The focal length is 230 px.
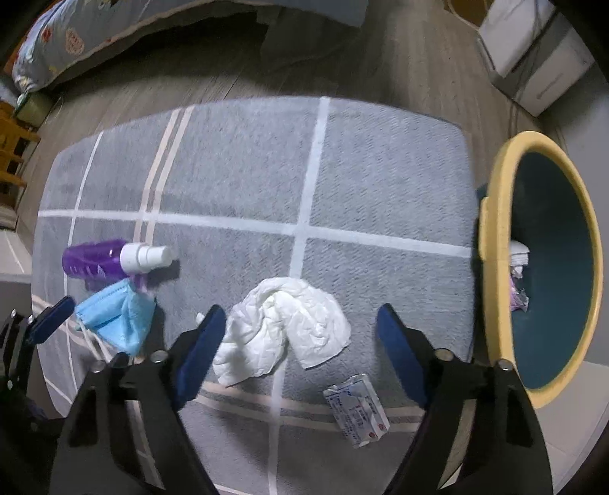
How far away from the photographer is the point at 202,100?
16.76 inches

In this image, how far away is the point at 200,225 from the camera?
0.495ft

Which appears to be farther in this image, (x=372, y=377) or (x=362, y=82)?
(x=362, y=82)

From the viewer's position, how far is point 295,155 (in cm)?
15.1

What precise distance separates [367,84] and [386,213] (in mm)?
450

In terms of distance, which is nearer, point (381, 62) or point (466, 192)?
point (466, 192)

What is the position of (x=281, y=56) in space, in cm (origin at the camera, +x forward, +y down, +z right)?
(40.7, -44.9, -4.7)

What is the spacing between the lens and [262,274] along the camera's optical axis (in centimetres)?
14.4

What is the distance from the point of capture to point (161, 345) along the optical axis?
0.14 metres

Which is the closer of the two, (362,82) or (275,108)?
(275,108)

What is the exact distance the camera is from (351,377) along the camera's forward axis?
0.428ft

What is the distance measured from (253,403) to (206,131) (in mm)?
207

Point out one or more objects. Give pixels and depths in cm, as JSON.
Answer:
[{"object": "bin", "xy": [499, 244], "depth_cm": 10.3}, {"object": "tissue", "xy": [286, 324], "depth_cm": 12.1}]

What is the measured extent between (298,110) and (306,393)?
0.658ft

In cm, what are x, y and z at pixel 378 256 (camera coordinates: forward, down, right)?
(14.0, 0.4, 4.8)

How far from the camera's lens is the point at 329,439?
0.13 meters

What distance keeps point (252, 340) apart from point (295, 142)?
13.2cm

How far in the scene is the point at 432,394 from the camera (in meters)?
0.05
